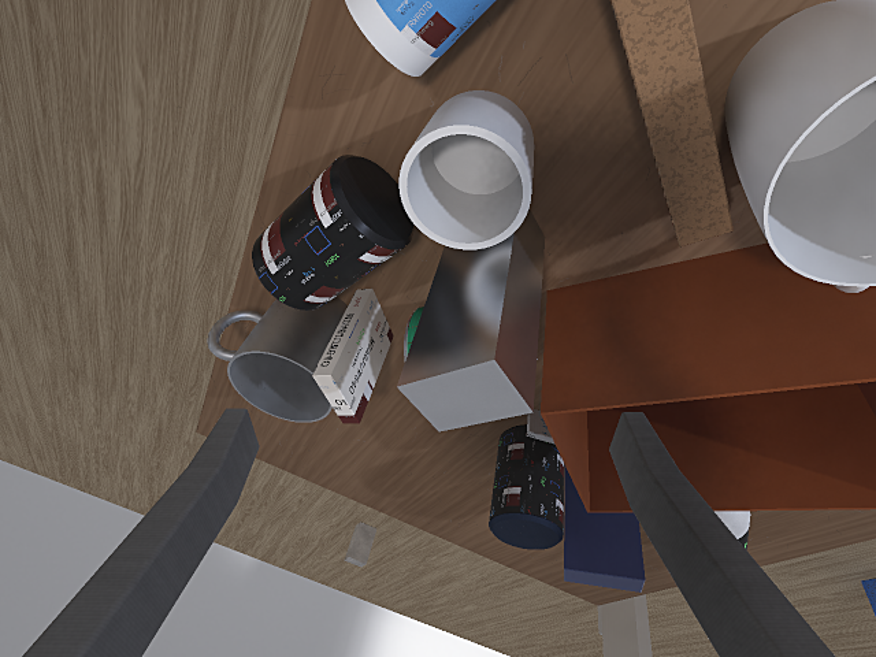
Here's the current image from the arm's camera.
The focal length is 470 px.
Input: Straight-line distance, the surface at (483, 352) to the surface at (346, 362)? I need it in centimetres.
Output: 17.9
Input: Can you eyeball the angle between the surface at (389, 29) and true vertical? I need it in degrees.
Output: 85
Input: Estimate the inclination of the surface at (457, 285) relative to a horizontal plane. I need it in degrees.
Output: 90
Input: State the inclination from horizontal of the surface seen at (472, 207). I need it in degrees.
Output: 88
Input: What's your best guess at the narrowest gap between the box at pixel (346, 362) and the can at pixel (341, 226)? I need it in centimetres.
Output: 2.0
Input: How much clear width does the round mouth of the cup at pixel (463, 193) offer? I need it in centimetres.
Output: 6.9
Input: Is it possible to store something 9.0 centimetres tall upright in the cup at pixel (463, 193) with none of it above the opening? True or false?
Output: False
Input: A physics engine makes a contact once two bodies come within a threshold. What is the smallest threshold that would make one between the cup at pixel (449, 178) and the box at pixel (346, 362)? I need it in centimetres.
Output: 12.4
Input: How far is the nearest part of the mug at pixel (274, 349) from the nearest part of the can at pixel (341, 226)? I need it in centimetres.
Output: 2.8
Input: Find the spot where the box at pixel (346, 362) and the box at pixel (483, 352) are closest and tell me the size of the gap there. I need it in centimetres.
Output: 10.3
